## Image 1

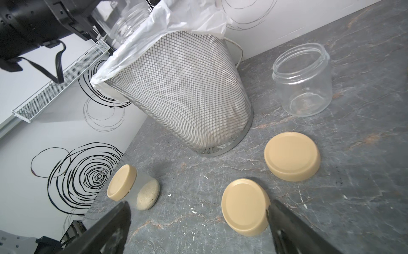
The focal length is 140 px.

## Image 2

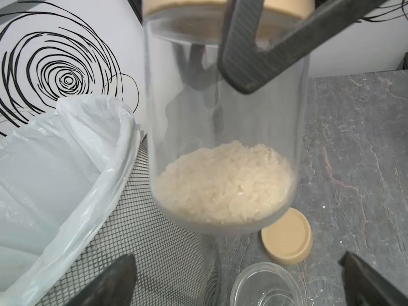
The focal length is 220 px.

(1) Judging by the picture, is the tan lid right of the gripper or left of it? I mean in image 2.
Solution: right
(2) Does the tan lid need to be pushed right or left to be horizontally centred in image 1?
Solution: left
